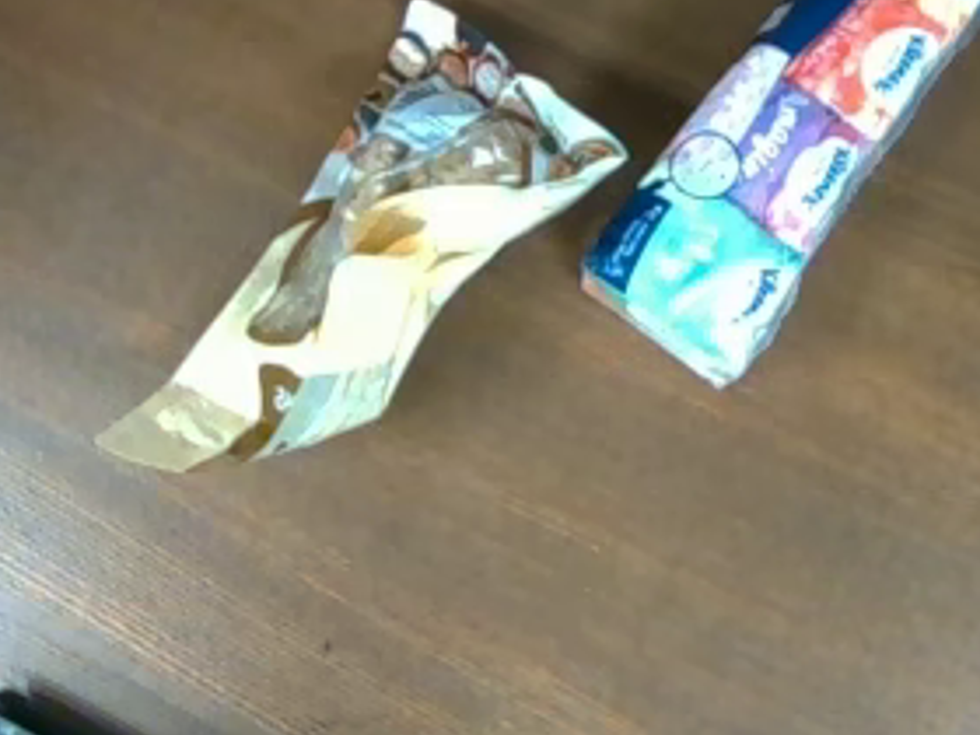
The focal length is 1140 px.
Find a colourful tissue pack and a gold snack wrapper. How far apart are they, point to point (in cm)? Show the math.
Colourful tissue pack: at (701, 253), depth: about 41.9 cm
Gold snack wrapper: at (470, 155), depth: about 43.1 cm
Offset across the image: about 9.4 cm
Depth offset = 43.1 - 41.9 = 1.2 cm
Straight-line distance = sqrt(offset across the image^2 + depth offset^2) = sqrt(9.4^2 + 1.2^2) = 9.5 cm
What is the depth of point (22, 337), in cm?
46.2
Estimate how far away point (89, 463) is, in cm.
45.3
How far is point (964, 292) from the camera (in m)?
0.483
